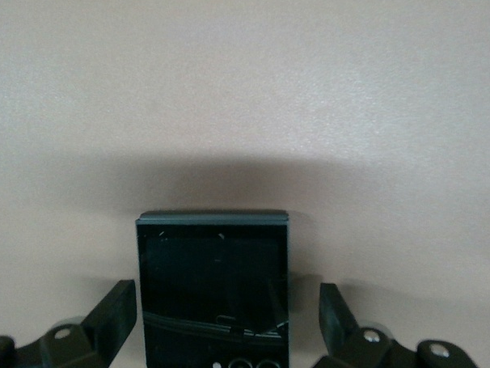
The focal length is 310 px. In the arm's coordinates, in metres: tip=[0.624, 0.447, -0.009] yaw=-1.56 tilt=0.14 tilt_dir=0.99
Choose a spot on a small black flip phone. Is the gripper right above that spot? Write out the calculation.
Small black flip phone: at (213, 287)
Going straight down, the gripper lands at: (230, 289)
Error right in the picture: about -0.004 m
Error up in the picture: about 0.009 m
Picture right, in the arm's axes = (cos(yaw), sin(yaw)) = (cos(-1.56), sin(-1.56)) = (0.011, -1.000)
Picture up, in the arm's axes = (-sin(yaw), cos(yaw)) = (1.000, 0.011)
Move = error right * picture right + error up * picture up = -0.004 * (0.011, -1.000) + 0.009 * (1.000, 0.011) = (0.009, 0.004) m
Target = tip + move = (0.624, 0.447) + (0.009, 0.004) = (0.633, 0.451) m
Distance to move = sqrt(0.009^2 + 0.004^2) = 0.010 m
Lined up (within 0.02 m)? 0.010 < 0.02, so yes
